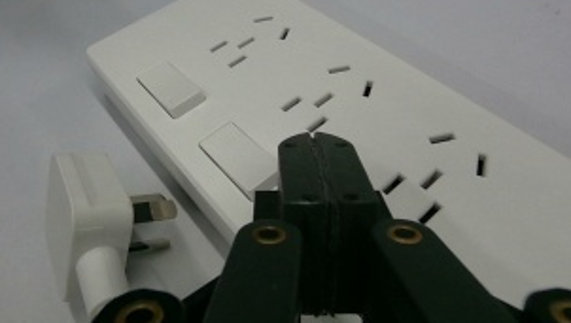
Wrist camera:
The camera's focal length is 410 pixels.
(1) How far off is pixel (48, 50) from whoever took this picture?
[A] 36.9 cm [B] 6.6 cm [C] 20.8 cm [D] 11.7 cm
Solution: [C] 20.8 cm
(2) I'm trying to figure out if pixel (549, 187) or pixel (135, 238) is closer to the camera. Which?
[A] pixel (549, 187) [B] pixel (135, 238)
Solution: [A] pixel (549, 187)
(3) Give me the depth of pixel (33, 193).
[A] 4.4 cm [B] 2.3 cm [C] 8.3 cm [D] 15.7 cm
Solution: [D] 15.7 cm
(4) What's the as-the-crow-flies distance from pixel (48, 50) to pixel (135, 238)?
[A] 12.9 cm [B] 21.8 cm
Solution: [A] 12.9 cm
(5) does pixel (110, 27) sit further than 10 cm away from the lens
[A] Yes [B] No
Solution: [A] Yes
